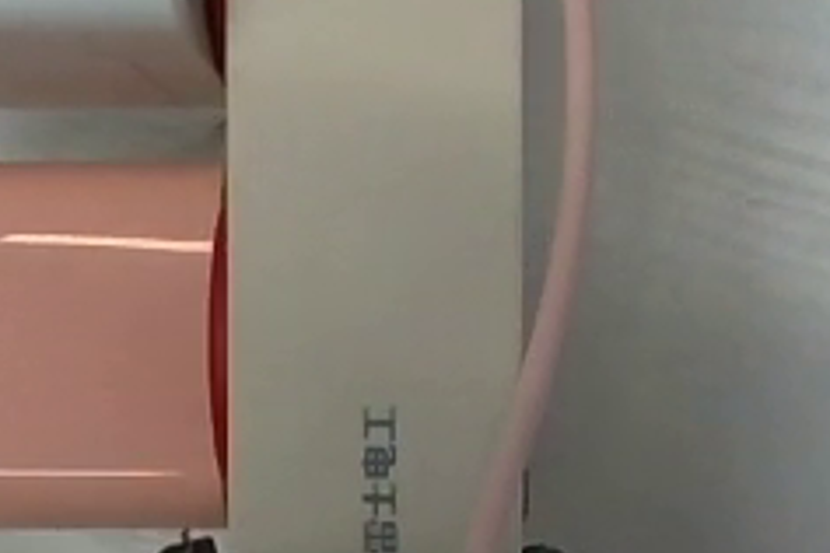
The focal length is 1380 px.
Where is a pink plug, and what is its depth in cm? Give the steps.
Pixel: (22, 355)
Endpoints: (36, 166), (36, 526)
Apparent span = 526 − 166 = 360 px
Actual span ≈ 3.9 cm
Depth = focal length × actual span / apparent span = 1380 × 3.9 / 360 = 14.9 cm
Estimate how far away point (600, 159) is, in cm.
17.0
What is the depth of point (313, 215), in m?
0.129
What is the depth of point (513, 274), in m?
0.129
